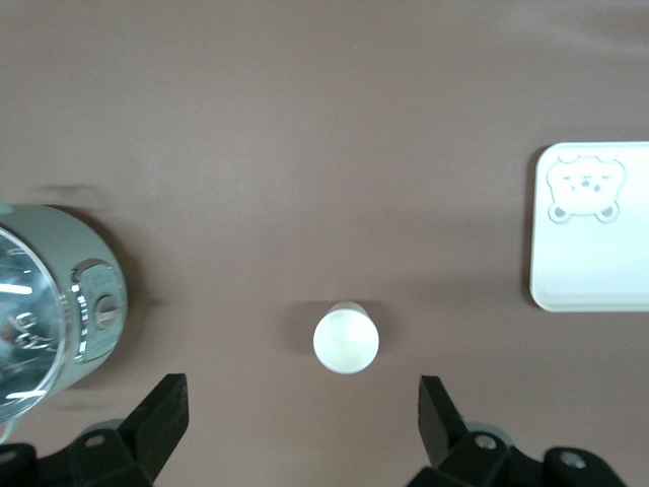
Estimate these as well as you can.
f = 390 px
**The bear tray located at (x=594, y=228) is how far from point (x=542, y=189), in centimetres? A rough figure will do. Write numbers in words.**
Nine centimetres

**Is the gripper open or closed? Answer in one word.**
Open

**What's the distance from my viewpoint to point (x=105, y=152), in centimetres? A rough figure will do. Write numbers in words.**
Fifty-three centimetres

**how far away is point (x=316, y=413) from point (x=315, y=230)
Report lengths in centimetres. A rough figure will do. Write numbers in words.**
Twenty-six centimetres

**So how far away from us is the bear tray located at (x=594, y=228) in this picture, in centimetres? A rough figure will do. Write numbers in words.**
Fifty-two centimetres

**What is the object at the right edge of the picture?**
A pale tray with a bear design

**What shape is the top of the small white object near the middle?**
Round

